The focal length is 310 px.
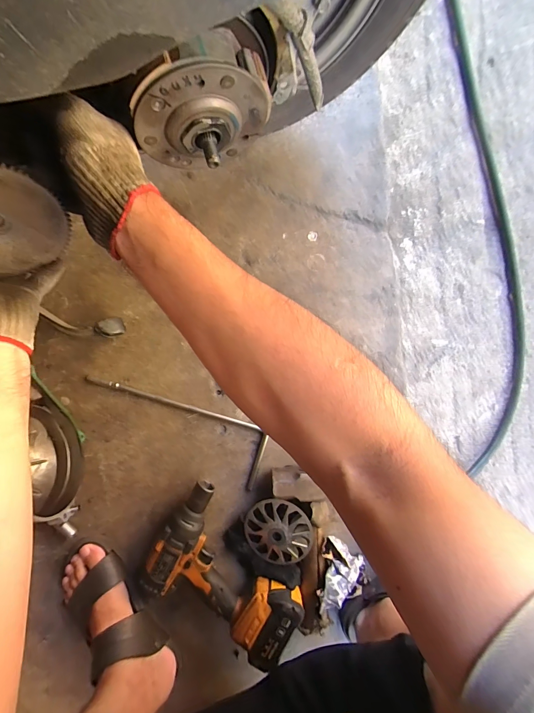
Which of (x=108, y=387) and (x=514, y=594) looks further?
(x=108, y=387)

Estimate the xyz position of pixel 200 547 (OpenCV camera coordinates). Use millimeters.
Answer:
(-101, 289, 473)

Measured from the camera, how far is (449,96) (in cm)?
56.0

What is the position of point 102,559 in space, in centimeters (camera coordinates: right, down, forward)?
(-25.6, 31.6, 48.5)

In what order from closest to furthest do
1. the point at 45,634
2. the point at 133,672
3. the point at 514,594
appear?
the point at 514,594 → the point at 133,672 → the point at 45,634

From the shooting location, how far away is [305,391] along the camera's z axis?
18.6 cm

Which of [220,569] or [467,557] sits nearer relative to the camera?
[467,557]

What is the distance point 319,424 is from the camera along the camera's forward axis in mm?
187

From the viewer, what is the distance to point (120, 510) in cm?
51.1

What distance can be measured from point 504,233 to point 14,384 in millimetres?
768

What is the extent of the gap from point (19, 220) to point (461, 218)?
2.154ft

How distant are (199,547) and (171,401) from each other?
225mm

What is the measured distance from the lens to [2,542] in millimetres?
200

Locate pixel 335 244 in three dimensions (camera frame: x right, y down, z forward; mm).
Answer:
(115, -188, 522)

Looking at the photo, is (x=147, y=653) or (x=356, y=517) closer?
(x=356, y=517)

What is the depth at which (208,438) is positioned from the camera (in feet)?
1.685

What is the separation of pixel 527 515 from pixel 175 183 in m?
0.888

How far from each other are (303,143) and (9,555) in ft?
2.055

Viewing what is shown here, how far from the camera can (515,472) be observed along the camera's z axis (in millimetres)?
591

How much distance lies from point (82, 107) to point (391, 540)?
32.7 centimetres

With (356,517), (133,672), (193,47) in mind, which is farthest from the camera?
(133,672)

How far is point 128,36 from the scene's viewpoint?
0.446ft

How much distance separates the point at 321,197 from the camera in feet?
1.714
